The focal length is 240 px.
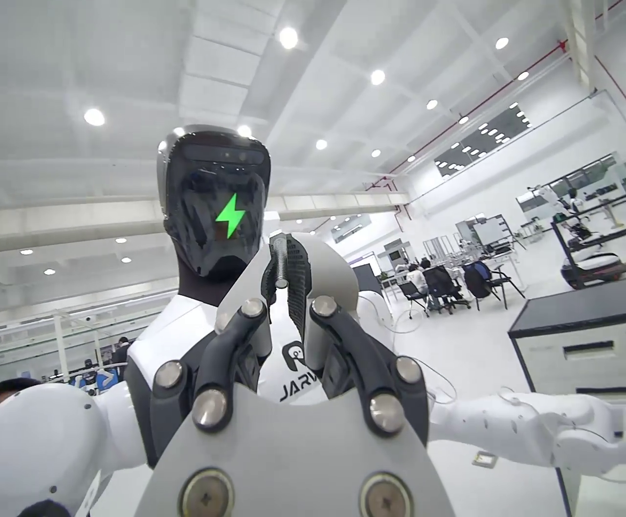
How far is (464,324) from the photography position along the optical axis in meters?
3.292

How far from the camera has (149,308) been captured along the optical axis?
5351 millimetres

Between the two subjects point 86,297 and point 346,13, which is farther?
point 86,297

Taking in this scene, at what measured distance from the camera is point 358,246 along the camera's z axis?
668.1cm

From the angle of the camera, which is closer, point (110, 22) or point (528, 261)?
point (110, 22)

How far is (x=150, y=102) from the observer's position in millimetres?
2907

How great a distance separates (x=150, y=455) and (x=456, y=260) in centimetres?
580.0

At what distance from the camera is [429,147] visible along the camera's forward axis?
6046mm

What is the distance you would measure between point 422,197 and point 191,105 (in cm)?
620.7

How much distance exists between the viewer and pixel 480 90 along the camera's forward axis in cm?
453.8

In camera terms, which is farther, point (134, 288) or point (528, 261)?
point (134, 288)

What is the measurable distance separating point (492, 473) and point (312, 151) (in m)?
5.023

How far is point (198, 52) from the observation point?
255.2 centimetres

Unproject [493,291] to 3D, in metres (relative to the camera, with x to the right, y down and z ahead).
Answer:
(3.097, 0.636, 3.542)

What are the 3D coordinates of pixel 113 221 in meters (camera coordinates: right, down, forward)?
(-3.019, -0.498, 3.808)

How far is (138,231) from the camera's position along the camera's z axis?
4.163 metres

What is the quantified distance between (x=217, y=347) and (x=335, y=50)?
4.105 m

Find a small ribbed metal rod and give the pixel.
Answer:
(279,259)
